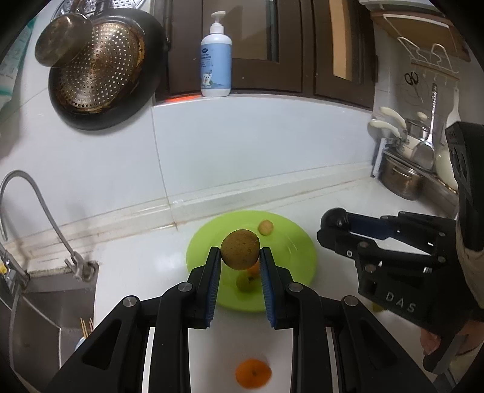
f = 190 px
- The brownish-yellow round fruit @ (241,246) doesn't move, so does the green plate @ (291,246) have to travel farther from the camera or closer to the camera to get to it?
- closer
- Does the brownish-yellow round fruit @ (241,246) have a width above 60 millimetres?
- no
